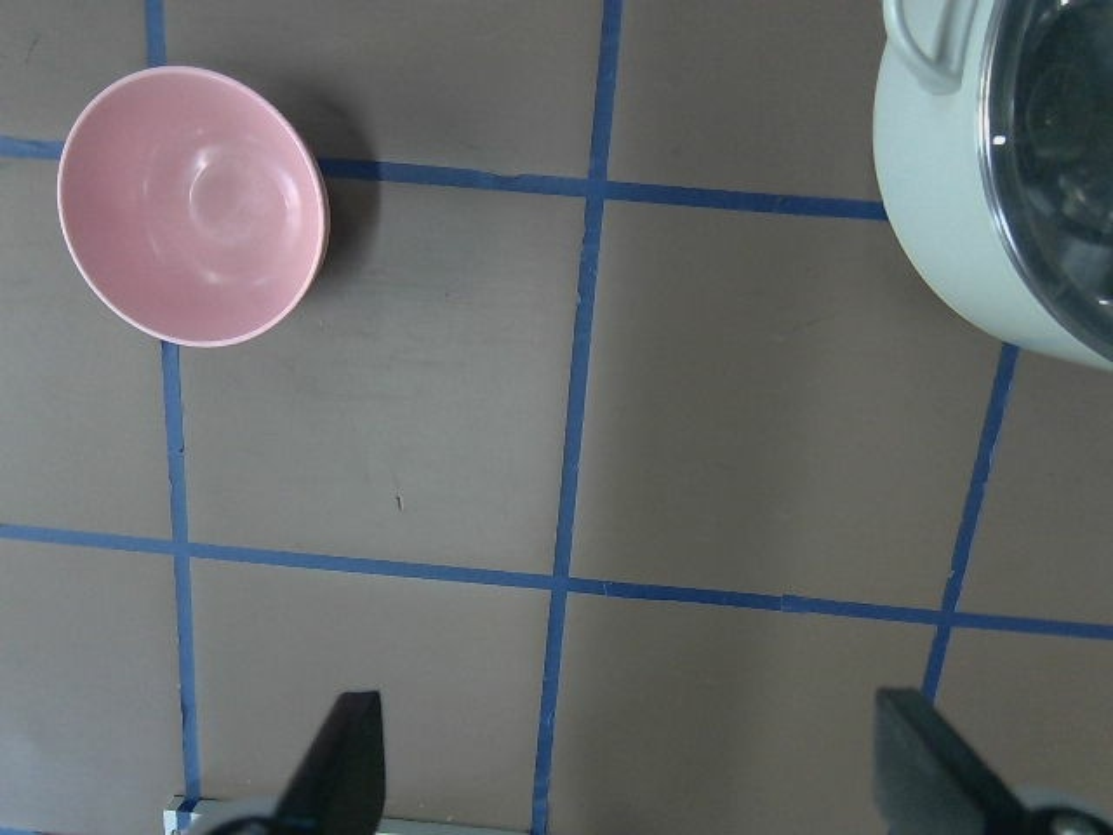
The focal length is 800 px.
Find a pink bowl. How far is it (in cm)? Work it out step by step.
Location: (195, 204)
Edge pixels: (100, 297), (281, 116)
Apparent size = √((281 − 100)² + (297 − 116)²) = 256 px
Real size ≈ 13.1 cm
Depth = focal length × real size ÷ apparent size = 800 × 13.1 ÷ 256 = 40.9 cm
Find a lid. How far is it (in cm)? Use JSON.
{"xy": [1026, 79], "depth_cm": 31.6}
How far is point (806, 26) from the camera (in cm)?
41.3
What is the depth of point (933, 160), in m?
0.343
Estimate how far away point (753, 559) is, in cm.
49.3
